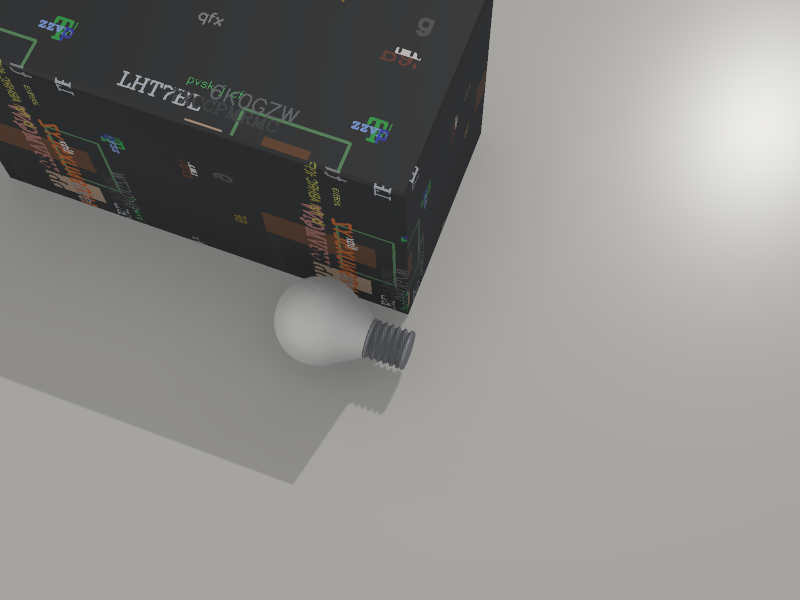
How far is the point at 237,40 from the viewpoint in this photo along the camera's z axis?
0.324 meters

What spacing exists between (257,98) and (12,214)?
0.377 feet

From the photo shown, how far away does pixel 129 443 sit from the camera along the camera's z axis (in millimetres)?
365

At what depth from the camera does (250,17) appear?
12.86 inches

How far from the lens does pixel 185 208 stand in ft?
1.202

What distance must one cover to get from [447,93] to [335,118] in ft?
0.094

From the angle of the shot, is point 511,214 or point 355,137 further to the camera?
point 511,214

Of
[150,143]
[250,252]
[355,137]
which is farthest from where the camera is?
[250,252]

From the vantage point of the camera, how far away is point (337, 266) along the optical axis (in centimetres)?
36.4

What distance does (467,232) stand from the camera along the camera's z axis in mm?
389

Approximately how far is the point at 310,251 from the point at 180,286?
0.154ft

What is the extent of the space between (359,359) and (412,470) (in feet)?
0.120

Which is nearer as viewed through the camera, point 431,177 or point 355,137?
point 355,137

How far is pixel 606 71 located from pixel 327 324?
13.1cm

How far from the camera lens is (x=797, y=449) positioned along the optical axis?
36.2 centimetres

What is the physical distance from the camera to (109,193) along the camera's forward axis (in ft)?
1.240

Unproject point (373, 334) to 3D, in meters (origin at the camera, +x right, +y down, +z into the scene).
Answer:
(-0.007, 0.010, 0.357)

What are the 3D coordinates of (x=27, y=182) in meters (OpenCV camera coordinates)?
(-0.115, -0.036, 0.395)

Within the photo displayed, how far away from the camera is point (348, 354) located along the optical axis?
35.8cm

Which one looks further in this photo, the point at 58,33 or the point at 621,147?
the point at 621,147

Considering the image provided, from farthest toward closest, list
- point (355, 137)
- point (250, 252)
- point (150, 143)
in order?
point (250, 252), point (150, 143), point (355, 137)

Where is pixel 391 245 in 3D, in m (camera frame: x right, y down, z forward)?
(-0.002, -0.014, 0.336)
